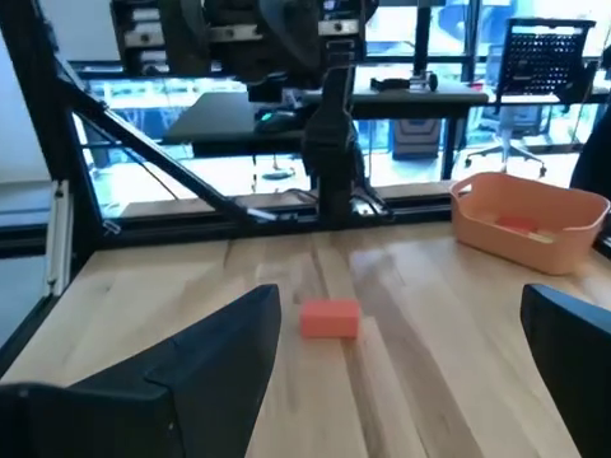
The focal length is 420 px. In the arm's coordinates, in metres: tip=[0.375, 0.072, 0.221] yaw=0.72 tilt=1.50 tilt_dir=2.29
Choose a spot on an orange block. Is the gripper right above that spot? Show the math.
Orange block: at (329, 317)
Spot straight below the gripper: below the image
Error right in the image ≈ -0.049 m
Error up in the image ≈ 0.257 m
Image right, in the arm's axes = (cos(yaw), sin(yaw)) = (cos(0.72), sin(0.72)) = (0.752, 0.659)
Image up, in the arm's axes = (-sin(yaw), cos(yaw)) = (-0.659, 0.752)
Move = error right · image right + error up · image up = -0.049 · (0.752, 0.659) + 0.257 · (-0.659, 0.752) = (-0.206, 0.161) m
Goal = tip + move = (0.375, 0.072) + (-0.206, 0.161) = (0.169, 0.233) m
Length of the move = √((-0.206)² + 0.161²) = 0.261 m
Lined up (within 0.02 m)? 0.261 ≥ 0.02, so no
